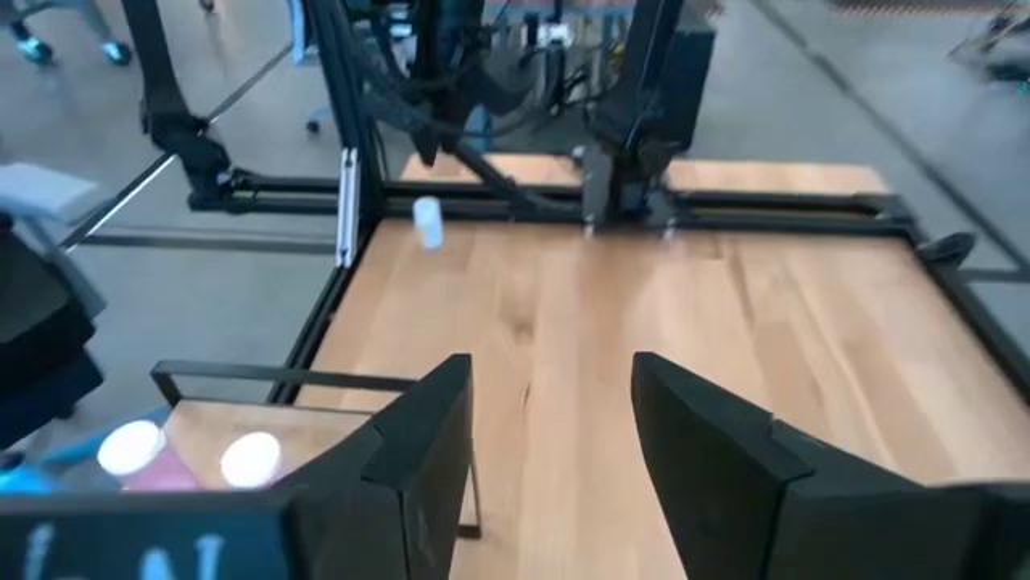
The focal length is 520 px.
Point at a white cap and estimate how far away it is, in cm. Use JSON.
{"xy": [251, 458], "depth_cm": 25.4}
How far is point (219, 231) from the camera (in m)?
2.119
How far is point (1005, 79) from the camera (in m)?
3.166
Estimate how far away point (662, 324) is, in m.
0.594
